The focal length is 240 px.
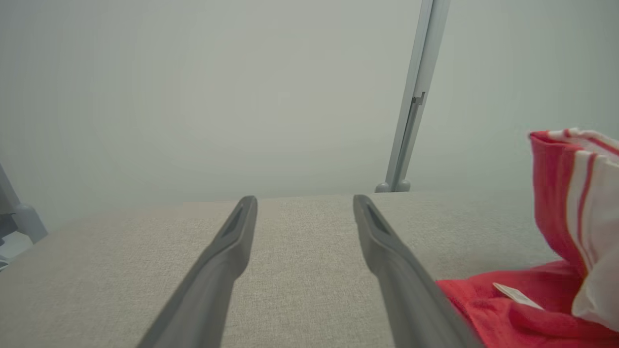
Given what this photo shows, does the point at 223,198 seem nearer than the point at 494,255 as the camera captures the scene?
No

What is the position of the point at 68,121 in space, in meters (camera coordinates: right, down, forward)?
(-0.519, -0.115, 0.504)

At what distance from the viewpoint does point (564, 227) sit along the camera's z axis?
164mm

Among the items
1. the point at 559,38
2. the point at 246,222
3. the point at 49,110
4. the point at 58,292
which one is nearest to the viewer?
the point at 246,222

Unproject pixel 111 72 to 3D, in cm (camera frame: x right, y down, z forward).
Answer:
(-40.4, -20.7, 48.7)

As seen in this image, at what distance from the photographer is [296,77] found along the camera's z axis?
0.564 metres

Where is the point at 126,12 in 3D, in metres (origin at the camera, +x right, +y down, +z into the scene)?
(-0.348, -0.307, 0.453)

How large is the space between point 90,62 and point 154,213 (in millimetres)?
368

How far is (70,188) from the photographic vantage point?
56.3 centimetres

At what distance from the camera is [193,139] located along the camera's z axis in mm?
575

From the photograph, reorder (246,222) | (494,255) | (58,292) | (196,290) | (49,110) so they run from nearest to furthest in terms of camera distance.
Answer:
(196,290)
(246,222)
(58,292)
(494,255)
(49,110)

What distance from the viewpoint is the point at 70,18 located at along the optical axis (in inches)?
17.17

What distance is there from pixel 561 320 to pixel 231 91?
0.602m

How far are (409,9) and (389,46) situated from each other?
0.084m

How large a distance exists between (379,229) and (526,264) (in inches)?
11.22

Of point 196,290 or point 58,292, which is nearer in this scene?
point 196,290

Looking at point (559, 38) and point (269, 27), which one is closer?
point (269, 27)

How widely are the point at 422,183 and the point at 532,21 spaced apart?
0.501 m

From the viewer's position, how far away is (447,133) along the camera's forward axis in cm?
70.5

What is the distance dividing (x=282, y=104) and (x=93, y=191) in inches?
20.21

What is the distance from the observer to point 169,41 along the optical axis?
0.487 metres

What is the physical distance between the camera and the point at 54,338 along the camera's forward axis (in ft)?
0.563

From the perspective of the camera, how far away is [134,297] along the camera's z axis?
8.25 inches
